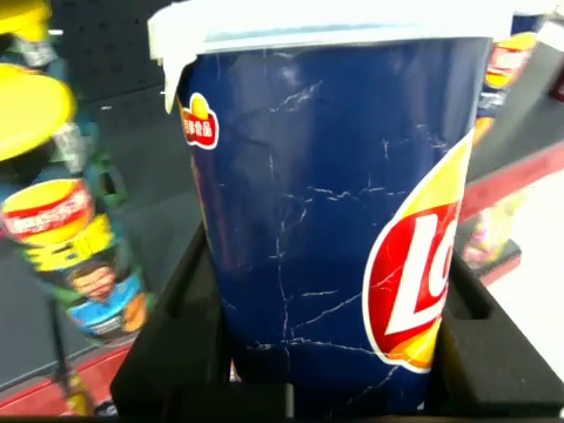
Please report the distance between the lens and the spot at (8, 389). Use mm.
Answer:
296 millimeters
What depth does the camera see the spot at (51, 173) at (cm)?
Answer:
19.9 centimeters
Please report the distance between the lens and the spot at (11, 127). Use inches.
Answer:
7.2 inches
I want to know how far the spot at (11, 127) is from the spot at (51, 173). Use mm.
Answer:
28 millimeters
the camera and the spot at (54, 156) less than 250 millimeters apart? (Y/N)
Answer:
Y
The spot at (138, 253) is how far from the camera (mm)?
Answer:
388 millimeters
